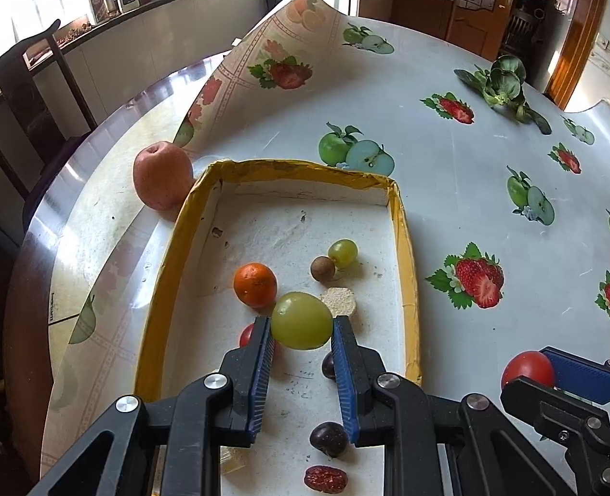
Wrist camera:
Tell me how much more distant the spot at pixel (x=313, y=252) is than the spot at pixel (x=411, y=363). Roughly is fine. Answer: Along the optical axis, the spot at pixel (x=313, y=252) is offset behind the spot at pixel (x=411, y=363) by 8 centimeters.
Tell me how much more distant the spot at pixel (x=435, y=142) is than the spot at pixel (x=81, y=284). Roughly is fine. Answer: Along the optical axis, the spot at pixel (x=435, y=142) is offset behind the spot at pixel (x=81, y=284) by 6 centimeters.
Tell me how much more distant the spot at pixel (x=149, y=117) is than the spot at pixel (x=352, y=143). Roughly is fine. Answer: Along the optical axis, the spot at pixel (x=149, y=117) is offset behind the spot at pixel (x=352, y=143) by 13 centimeters.
